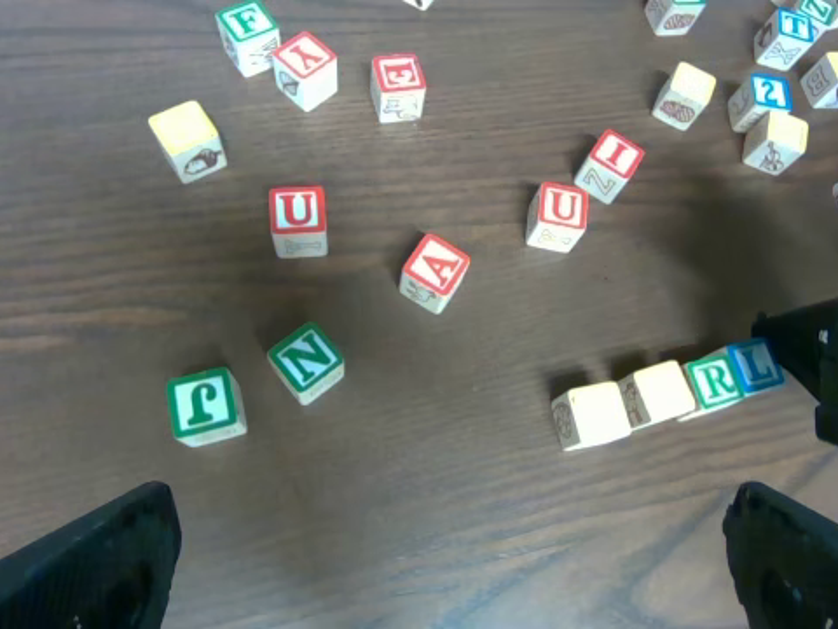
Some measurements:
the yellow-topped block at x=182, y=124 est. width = 1.2 inches
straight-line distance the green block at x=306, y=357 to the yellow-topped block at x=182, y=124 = 6.2 inches
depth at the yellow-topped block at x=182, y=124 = 12.7 inches
